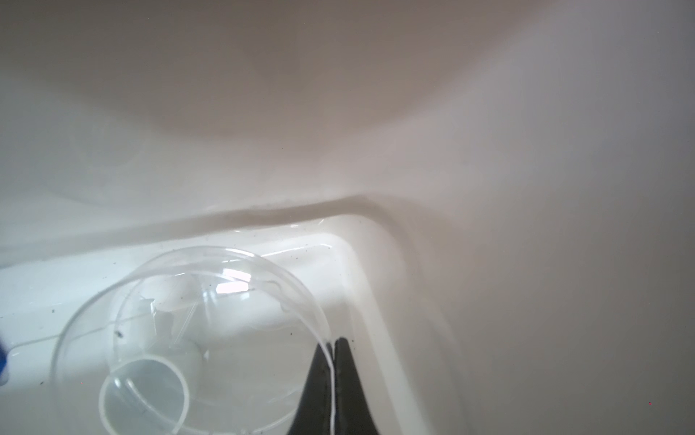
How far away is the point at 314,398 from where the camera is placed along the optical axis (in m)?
0.065

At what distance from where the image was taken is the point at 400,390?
17.7cm

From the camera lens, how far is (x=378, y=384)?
0.576 ft

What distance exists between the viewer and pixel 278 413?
15.5cm

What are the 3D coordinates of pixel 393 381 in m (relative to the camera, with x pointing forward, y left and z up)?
(0.177, -0.046, -0.115)

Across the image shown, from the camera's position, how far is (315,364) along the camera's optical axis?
0.078m

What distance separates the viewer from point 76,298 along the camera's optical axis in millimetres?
152

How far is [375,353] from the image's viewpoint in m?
0.177

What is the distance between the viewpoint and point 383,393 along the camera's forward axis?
0.175m

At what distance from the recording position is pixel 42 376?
0.146 metres
